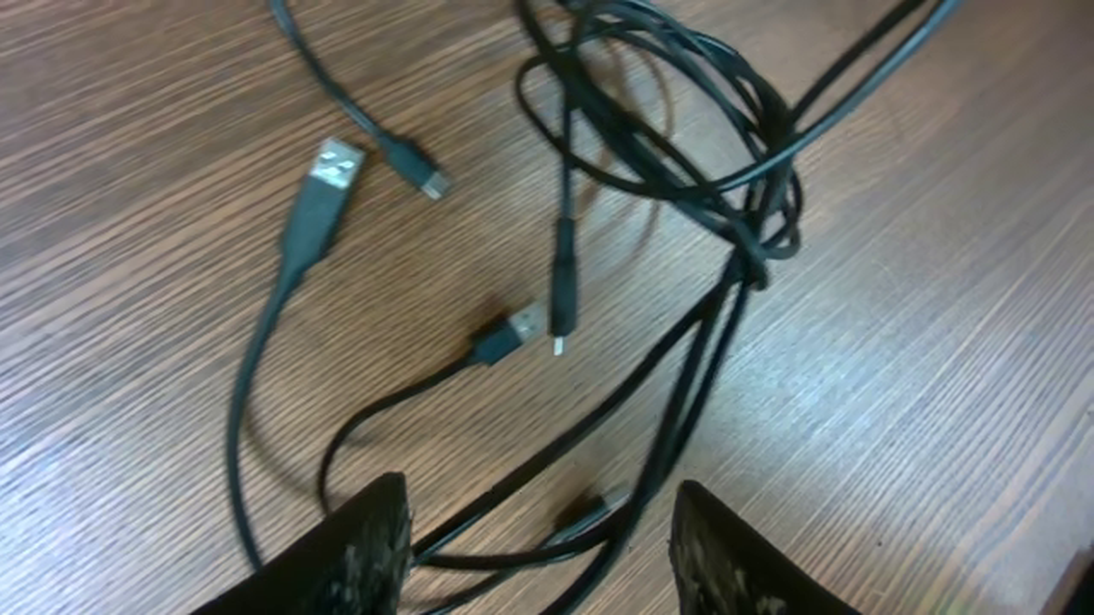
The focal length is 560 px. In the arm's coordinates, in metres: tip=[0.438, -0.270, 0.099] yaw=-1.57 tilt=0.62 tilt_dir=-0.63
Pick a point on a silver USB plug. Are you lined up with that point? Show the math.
Silver USB plug: pixel (330, 176)
Going straight down, the gripper lands at: (422, 410)
Gap right in the image ≈ -0.033 m
Gap up in the image ≈ 0.078 m
Image right, in the arm's axes = (cos(yaw), sin(yaw)) = (cos(-1.57), sin(-1.57)) = (0.001, -1.000)
Image up, in the arm's axes = (-sin(yaw), cos(yaw)) = (1.000, 0.001)
Move = gap right * image right + gap up * image up = -0.033 * (0.001, -1.000) + 0.078 * (1.000, 0.001) = (0.078, 0.033) m
Target = tip + move = (0.438, -0.270) + (0.078, 0.033) = (0.516, -0.237) m
Distance to move = sqrt(0.078^2 + 0.033^2) = 0.085 m
Lined up (within 0.02 m)? 0.085 >= 0.02, so no
